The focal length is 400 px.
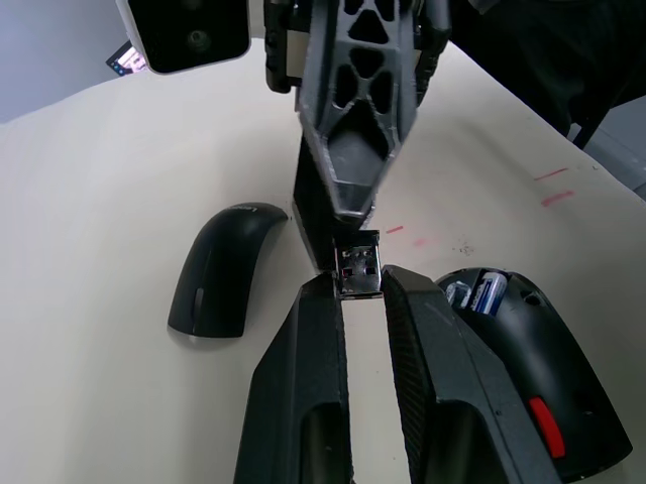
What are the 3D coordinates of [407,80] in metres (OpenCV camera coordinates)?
(0.019, -0.037, 0.091)

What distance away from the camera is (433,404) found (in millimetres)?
60

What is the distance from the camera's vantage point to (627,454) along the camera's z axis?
5.90 inches

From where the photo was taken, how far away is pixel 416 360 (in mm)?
67

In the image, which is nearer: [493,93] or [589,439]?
[589,439]

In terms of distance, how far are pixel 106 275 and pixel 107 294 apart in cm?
2.2

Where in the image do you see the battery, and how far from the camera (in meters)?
[483,293], 0.190 meters

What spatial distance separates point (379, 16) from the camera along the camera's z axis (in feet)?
0.304

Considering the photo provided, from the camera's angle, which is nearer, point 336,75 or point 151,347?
point 336,75

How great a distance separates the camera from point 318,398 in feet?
0.198

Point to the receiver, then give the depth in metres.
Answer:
[355,270], 0.108 metres

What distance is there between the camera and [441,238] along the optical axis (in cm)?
24.6

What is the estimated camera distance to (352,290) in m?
0.105

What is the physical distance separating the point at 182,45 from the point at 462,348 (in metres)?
0.139

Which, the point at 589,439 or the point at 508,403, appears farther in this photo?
the point at 589,439

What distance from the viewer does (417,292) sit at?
3.09 inches

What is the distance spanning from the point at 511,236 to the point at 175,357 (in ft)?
0.721

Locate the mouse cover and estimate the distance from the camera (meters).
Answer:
[223,282], 0.251 meters

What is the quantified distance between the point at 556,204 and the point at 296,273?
0.167m

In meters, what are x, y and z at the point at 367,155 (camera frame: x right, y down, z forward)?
(0.010, -0.019, 0.087)
